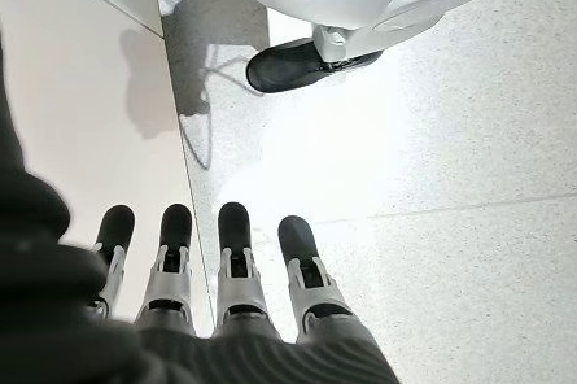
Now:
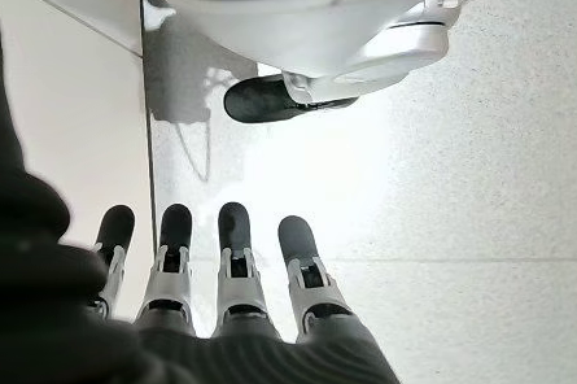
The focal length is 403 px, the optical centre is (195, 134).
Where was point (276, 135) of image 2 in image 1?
[299, 103]
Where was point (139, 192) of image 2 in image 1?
[176, 170]
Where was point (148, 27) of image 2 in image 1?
[162, 12]
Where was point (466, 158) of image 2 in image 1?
[496, 101]
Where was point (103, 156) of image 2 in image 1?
[142, 135]
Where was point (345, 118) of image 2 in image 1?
[368, 76]
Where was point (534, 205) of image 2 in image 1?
[571, 140]
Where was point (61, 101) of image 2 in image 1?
[103, 82]
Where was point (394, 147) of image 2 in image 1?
[422, 98]
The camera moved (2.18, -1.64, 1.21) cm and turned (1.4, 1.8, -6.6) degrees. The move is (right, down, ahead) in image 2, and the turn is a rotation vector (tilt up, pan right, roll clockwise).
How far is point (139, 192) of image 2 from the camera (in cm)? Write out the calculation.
Match in image 1: (176, 170)
Lens distortion: small
Corrected for the turn = (176, 170) rotated by (-1.4, -1.8, 6.6) degrees = (159, 177)
Shift in x = 159 − 139 = 20 px
Pixels from centre = 159 − 195 = -36 px
Depth = (focal length × move right − pixels from centre × move ahead) ÷ shift = (403 × 2.18 − (-36) × 1.21) ÷ 20 = (878.54 − (-43.56)) ÷ 20 = 922.1 ÷ 20 = 46.1 cm
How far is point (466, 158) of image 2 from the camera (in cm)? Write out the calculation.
Match in image 1: (496, 101)
Lens distortion: too large to triangulate
Estimated depth ≈ 52.1 cm
